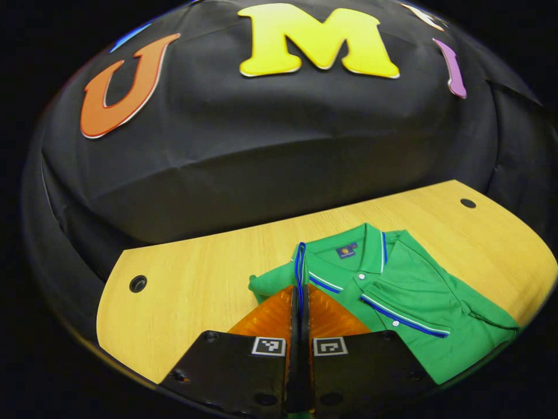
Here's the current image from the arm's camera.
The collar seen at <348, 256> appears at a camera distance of 270 millimetres.
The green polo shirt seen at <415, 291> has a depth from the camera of 158 millimetres.
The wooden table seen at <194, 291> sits 238 millimetres from the camera.
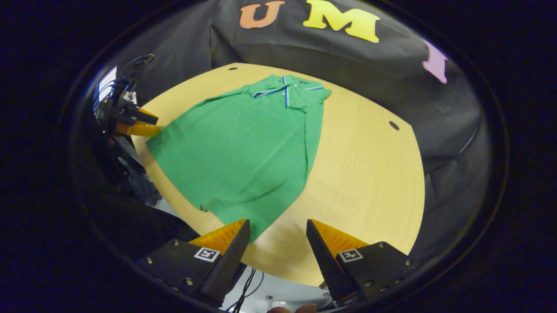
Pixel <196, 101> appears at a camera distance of 369 millimetres.
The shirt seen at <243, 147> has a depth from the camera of 263 millimetres.
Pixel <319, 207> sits 205 millimetres from the camera.
